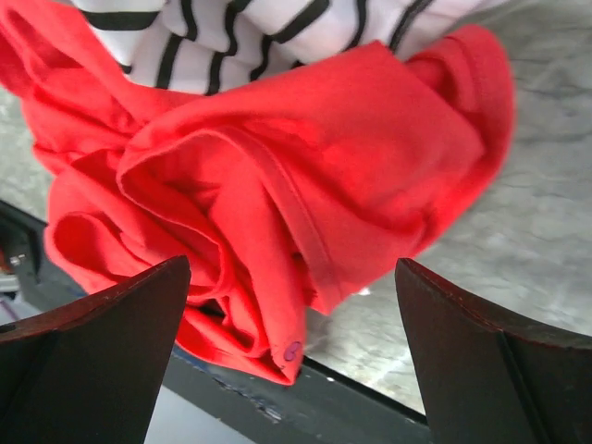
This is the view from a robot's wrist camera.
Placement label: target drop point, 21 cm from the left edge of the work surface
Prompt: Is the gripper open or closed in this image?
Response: It is open.

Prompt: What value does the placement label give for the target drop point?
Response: The placement label gives a value of 21 cm.

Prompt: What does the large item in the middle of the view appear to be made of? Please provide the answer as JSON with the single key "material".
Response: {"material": "fabric"}

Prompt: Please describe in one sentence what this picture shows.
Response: The picture shows a crumpled red cloth item lying on a mottled grey surface, with a black-and-white striped cloth above it and two dark gripper fingers at the lower edge.

Prompt: tcp to the red folds seen at (x=305, y=185) along the approach axis, how far
Response: around 1 inch

